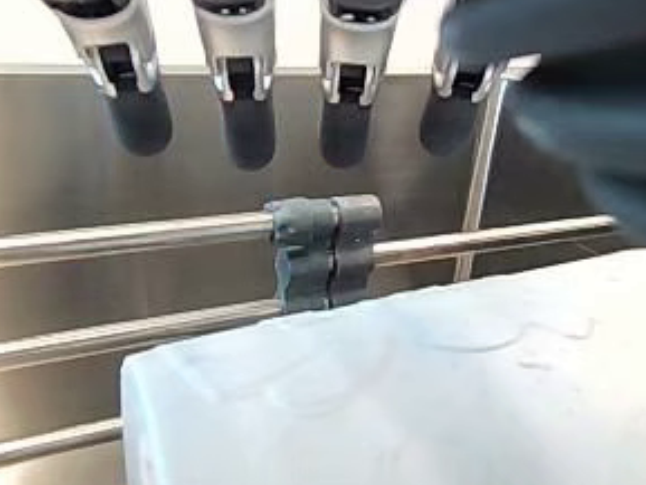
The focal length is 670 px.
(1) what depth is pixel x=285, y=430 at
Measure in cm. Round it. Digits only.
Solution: 10
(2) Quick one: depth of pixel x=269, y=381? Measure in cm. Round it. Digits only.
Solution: 10
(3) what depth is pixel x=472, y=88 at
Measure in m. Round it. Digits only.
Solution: 0.17
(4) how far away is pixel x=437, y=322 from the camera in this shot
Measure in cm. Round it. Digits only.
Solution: 11
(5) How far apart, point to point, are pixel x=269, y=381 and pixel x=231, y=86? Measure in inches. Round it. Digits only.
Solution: 3
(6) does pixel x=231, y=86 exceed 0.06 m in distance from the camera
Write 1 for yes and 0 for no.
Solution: 1
